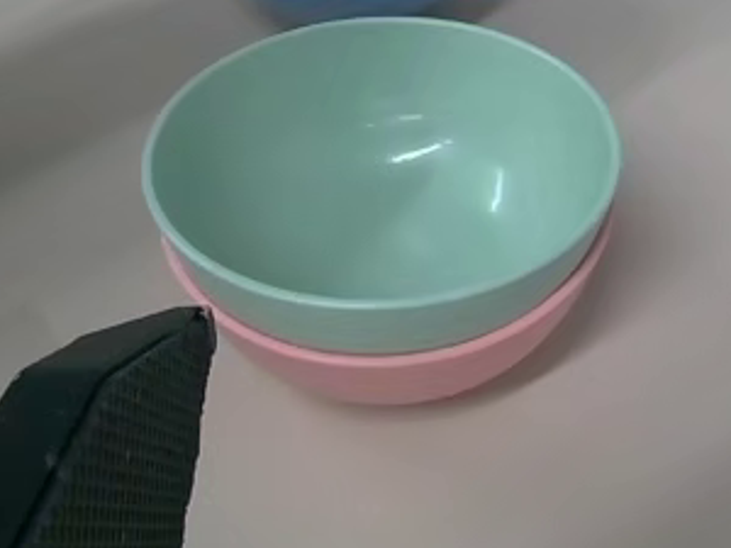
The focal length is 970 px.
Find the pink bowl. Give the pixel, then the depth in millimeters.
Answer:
(405, 378), 253 millimeters

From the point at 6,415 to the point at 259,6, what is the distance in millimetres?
366

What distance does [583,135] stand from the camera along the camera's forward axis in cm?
28.5

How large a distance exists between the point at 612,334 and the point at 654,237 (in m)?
0.046

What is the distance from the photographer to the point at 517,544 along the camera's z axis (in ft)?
0.878

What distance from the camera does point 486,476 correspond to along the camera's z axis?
281 mm

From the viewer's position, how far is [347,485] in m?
0.283

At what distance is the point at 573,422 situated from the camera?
28.9cm

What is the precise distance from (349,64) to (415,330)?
0.385 ft

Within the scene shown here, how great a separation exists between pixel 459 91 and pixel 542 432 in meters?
0.119

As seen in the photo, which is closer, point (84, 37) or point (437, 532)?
point (437, 532)

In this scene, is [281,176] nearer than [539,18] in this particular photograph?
Yes

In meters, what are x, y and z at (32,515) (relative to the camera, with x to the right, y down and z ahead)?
(-0.021, 0.016, 0.064)

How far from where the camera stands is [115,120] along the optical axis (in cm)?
39.6

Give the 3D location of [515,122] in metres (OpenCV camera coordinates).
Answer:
(0.050, -0.051, 0.318)

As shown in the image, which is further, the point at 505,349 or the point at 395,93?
the point at 395,93

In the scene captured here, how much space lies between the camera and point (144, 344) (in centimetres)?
8.7

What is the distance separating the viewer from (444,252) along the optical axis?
33.0 cm
